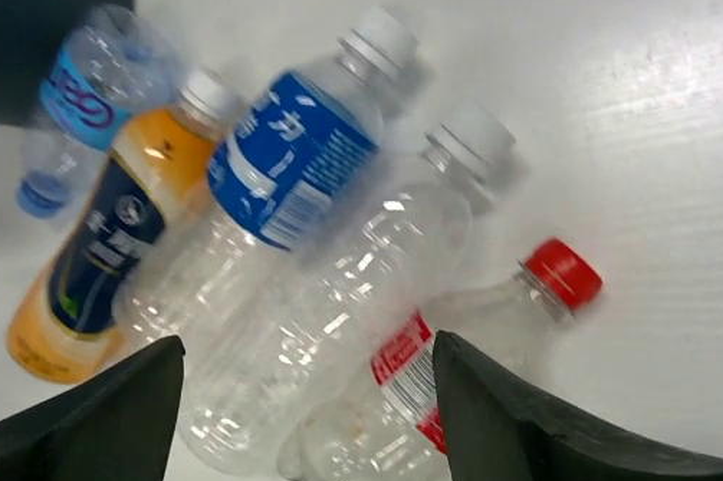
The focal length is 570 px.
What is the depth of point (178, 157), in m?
0.30
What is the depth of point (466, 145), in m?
0.24
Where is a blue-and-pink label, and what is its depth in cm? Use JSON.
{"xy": [71, 98], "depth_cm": 32.2}
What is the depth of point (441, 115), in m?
0.28
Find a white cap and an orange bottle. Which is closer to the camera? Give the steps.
White cap: pixel (377, 36), depth ≈ 25.7 cm
Orange bottle: pixel (150, 184), depth ≈ 30.3 cm
Comparison: 25.7 < 30.3
Answer: white cap
